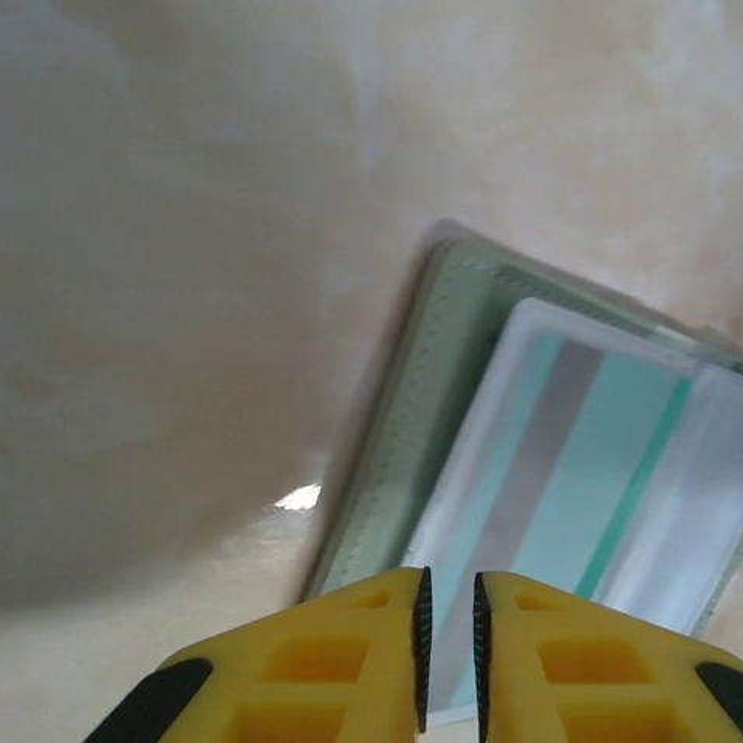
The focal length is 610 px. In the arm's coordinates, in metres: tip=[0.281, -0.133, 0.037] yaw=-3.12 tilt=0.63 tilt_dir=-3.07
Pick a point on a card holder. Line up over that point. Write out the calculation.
Card holder: pixel (410, 387)
Going straight down, the gripper lands at: (376, 517)
Gap right in the picture: about 0.008 m
Gap up in the picture: about 0.025 m
Picture right, in the arm's axes = (cos(yaw), sin(yaw)) = (cos(-3.12), sin(-3.12)) = (-1.000, -0.022)
Picture up, in the arm's axes = (-sin(yaw), cos(yaw)) = (0.022, -1.000)
Move = gap right * picture right + gap up * picture up = 0.008 * (-1.000, -0.022) + 0.025 * (0.022, -1.000) = (-0.007, -0.025) m
New position = tip + move = (0.281, -0.133) + (-0.007, -0.025) = (0.274, -0.158) m
Length of the move = sqrt((-0.007)^2 + (-0.025)^2) = 0.026 m
Lined up before moving (within 0.02 m)? 0.026 >= 0.02, so no
